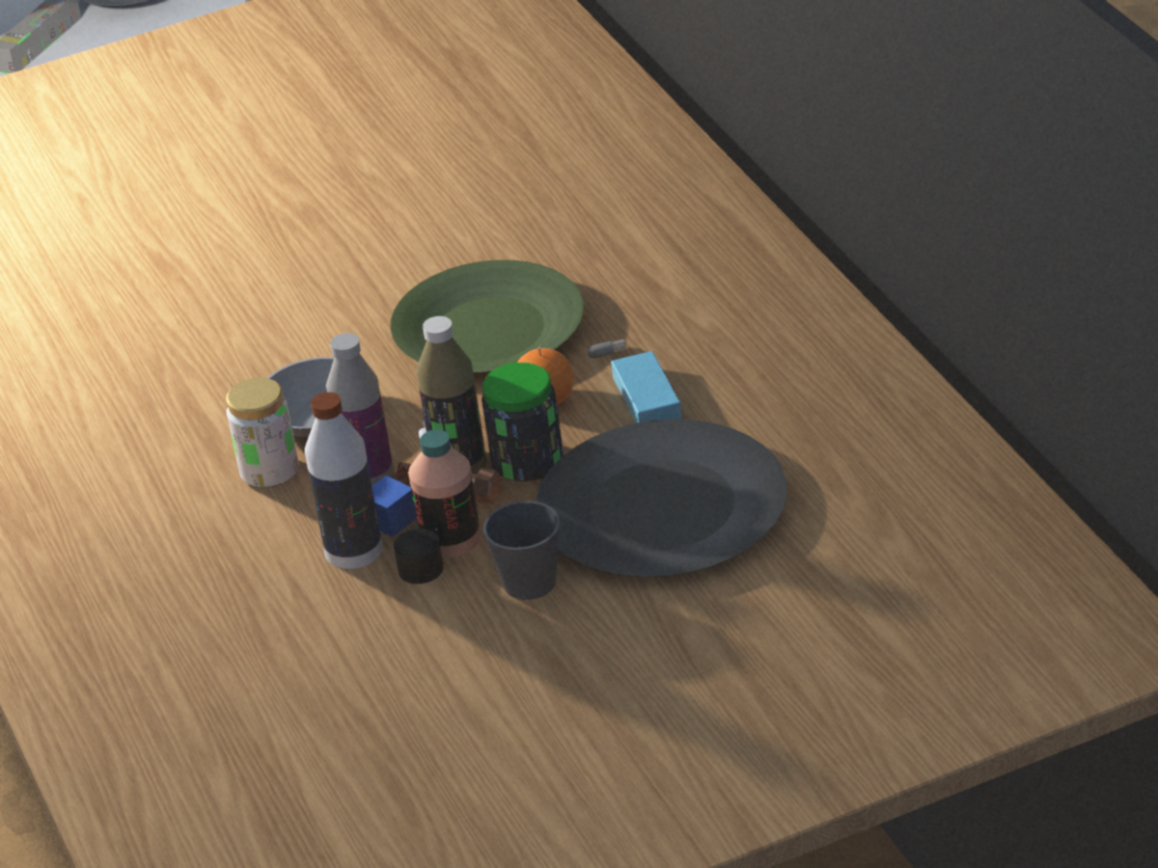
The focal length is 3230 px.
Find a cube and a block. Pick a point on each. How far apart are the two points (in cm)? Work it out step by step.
Cube: at (393, 505), depth ≈ 335.2 cm
Block: at (646, 388), depth ≈ 349.0 cm
Offset in the image plane ≈ 29.3 cm
Depth offset = 349.0 − 335.2 = 13.8 cm
Distance = √(offset in the image plane² + depth offset²) = √(29.3² + 13.8²) = 32.4 cm
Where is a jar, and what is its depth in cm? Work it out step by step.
Position in the image: (521, 420)
Opposite edges: (513, 362), (530, 480)
Size in the image = √((530 − 513)² + (480 − 362)²) = 119 px
True size ≈ 12.5 cm
Depth = focal length × true size / size in the image = 3230 × 12.5 / 119 = 339.3 cm
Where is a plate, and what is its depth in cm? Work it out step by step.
Position in the image: (663, 497)
Opposite edges: (557, 514), (785, 477)
Size in the image = √((785 − 557)² + (514 − 477)²) = 231 px
True size ≈ 24.0 cm
Depth = focal length × true size / size in the image = 3230 × 24.0 / 231 = 335.6 cm
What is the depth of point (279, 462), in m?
3.438
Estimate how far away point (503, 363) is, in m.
3.581
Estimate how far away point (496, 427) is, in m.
3.382
